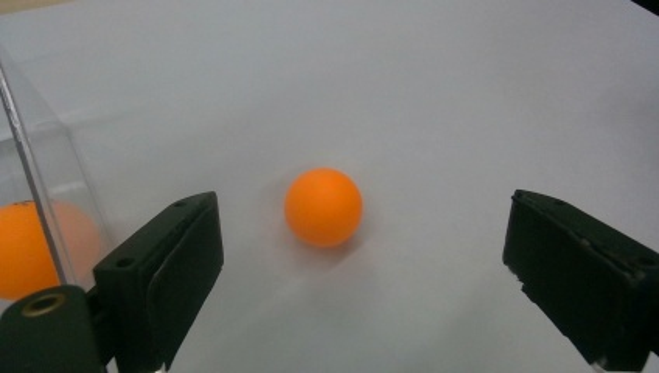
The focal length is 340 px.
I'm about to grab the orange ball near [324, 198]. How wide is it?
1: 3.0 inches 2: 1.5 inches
2: 1.5 inches
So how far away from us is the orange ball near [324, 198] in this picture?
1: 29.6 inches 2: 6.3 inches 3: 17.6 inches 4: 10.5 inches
2: 6.3 inches
